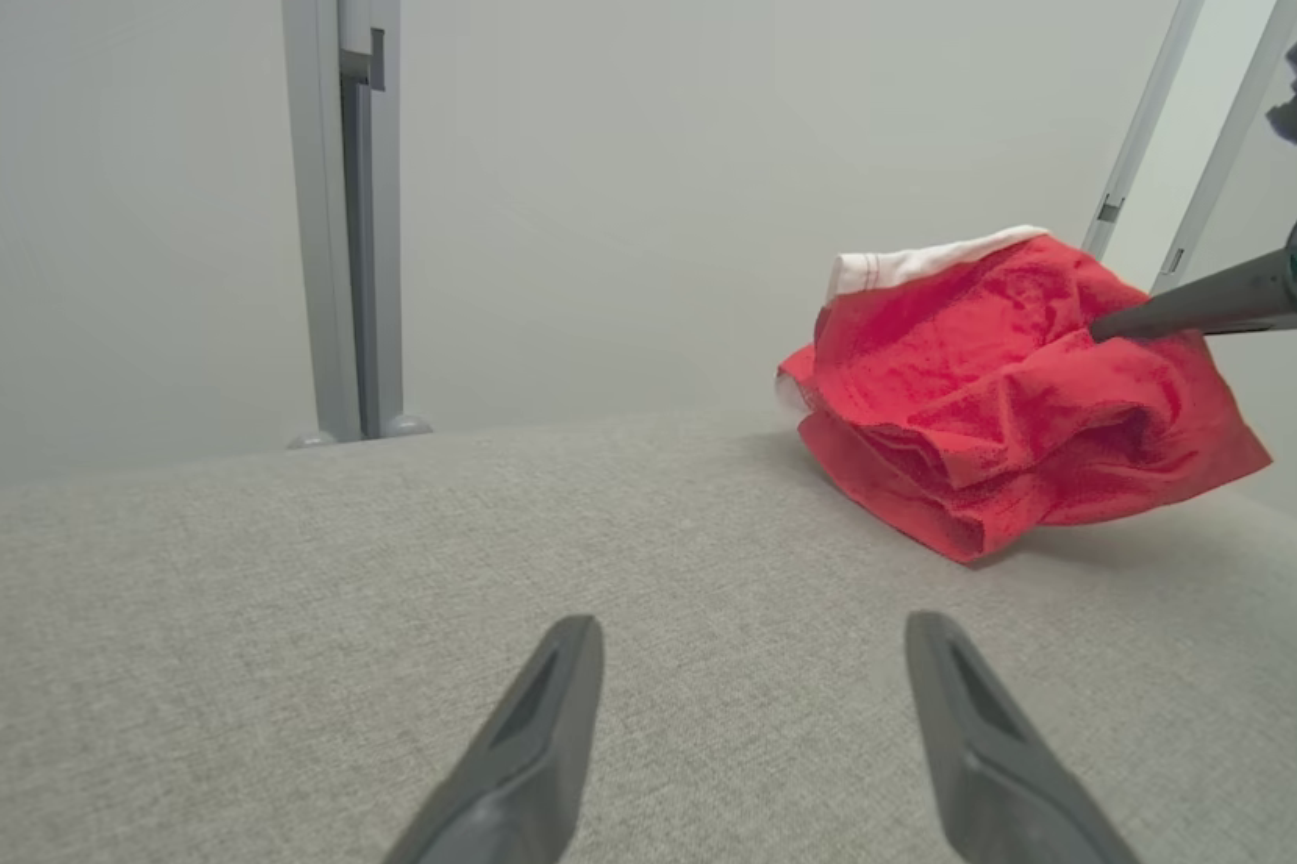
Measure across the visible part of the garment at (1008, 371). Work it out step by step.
Actual size ≈ 13.1 cm
Opposite edges: (970, 240), (1054, 525)
Apparent size = sqrt((1054 - 970)^2 + (525 - 240)^2) = 297 px
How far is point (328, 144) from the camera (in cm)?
47.5
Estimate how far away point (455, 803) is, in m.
0.072
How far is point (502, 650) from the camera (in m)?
0.197
